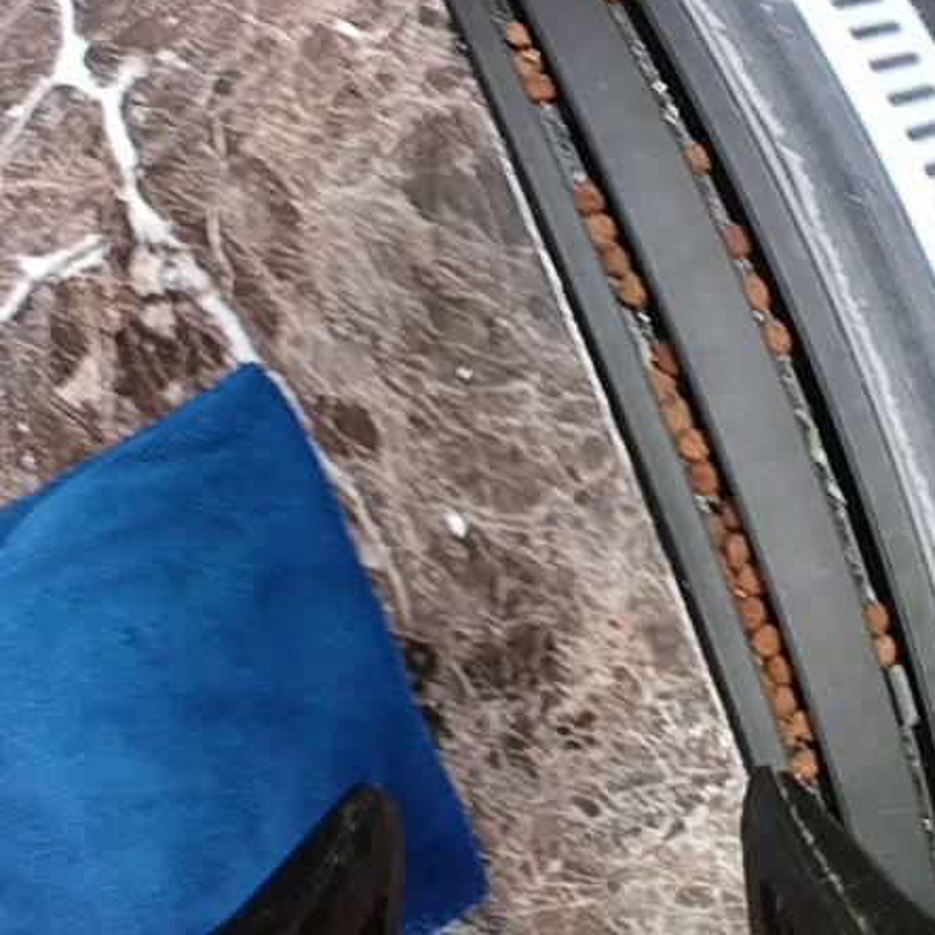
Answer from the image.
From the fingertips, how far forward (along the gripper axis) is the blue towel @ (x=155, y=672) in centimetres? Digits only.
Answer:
5.0
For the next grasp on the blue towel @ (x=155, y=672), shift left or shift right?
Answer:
left
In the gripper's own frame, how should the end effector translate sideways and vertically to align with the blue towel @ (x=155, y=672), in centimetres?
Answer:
left by 10.0, then down by 2.7
